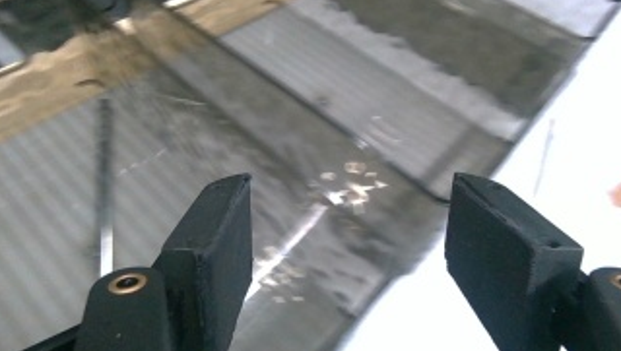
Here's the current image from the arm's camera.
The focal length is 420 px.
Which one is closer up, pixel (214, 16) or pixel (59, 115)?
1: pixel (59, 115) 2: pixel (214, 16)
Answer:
1
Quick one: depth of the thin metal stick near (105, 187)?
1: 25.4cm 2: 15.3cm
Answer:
1
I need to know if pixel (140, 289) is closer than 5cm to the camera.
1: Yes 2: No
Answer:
2
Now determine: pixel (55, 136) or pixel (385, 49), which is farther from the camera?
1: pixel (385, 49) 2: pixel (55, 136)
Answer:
1
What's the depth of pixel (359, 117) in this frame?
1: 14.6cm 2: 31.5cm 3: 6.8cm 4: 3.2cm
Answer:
2
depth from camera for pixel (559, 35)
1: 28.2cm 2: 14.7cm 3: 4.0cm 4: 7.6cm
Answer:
1
